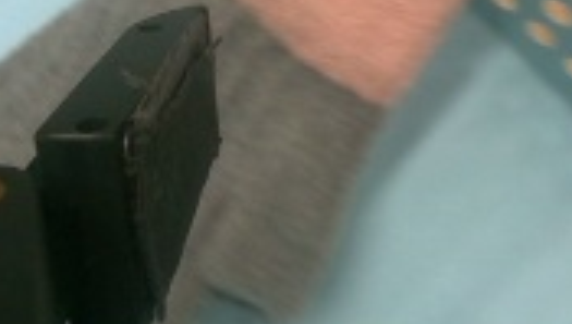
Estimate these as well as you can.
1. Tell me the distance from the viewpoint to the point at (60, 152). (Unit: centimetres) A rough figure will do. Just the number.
8
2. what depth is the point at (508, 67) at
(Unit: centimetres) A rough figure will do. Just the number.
21
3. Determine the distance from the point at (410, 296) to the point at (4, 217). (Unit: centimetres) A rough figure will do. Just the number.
15
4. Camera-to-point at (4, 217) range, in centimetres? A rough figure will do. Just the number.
7
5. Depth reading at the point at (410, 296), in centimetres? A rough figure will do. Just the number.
21
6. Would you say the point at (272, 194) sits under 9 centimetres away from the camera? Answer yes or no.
No.
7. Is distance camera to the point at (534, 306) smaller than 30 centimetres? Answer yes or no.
Yes.
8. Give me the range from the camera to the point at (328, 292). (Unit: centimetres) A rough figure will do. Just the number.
21
